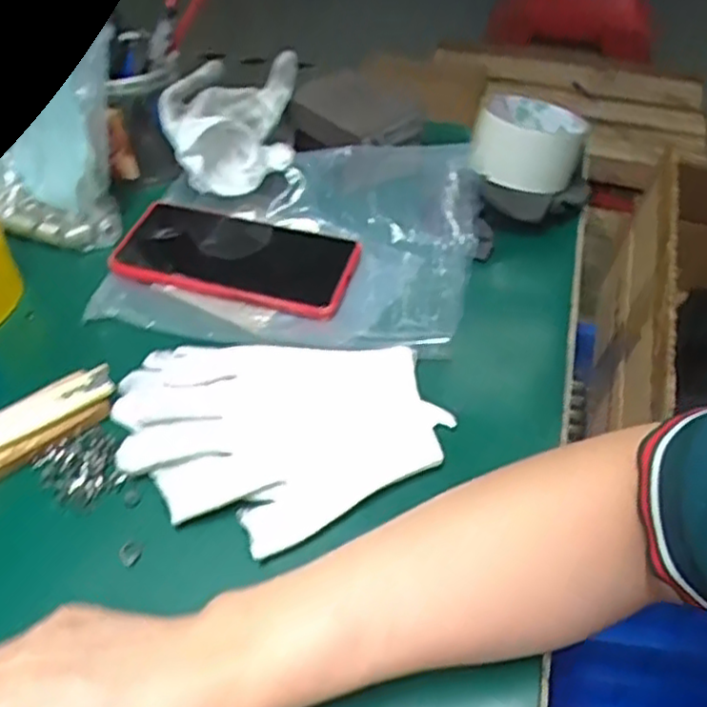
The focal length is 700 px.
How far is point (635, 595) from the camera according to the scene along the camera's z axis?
28.8 centimetres

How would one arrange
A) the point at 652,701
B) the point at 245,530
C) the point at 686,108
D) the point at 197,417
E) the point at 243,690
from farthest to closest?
the point at 686,108 > the point at 652,701 > the point at 197,417 > the point at 245,530 > the point at 243,690

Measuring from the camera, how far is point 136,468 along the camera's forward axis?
0.380 m

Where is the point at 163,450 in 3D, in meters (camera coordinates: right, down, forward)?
(-0.104, 0.053, 0.384)

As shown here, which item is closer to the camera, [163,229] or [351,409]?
[351,409]

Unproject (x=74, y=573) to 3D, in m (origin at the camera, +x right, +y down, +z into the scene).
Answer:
(-0.141, 0.111, 0.354)

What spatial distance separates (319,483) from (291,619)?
9.2cm

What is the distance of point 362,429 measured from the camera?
1.283 feet

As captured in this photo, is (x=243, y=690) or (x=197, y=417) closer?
(x=243, y=690)

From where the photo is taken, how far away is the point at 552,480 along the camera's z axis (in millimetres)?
312

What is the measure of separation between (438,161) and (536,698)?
34.9 cm

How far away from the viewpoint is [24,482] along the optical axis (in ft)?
1.249

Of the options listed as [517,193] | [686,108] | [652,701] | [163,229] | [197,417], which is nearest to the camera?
[197,417]

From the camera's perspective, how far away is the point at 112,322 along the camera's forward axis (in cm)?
45.7

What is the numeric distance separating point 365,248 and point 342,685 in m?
0.313

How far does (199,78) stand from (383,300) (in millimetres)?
235

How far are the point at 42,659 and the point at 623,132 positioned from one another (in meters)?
1.922

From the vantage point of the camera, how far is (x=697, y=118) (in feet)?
6.778

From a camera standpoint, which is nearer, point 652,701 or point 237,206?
point 237,206

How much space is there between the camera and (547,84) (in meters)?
2.084

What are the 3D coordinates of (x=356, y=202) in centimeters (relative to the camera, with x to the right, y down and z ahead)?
(0.2, -11.3, 52.4)

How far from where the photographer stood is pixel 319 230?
1.737 feet

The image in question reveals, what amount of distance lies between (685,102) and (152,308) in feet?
6.797
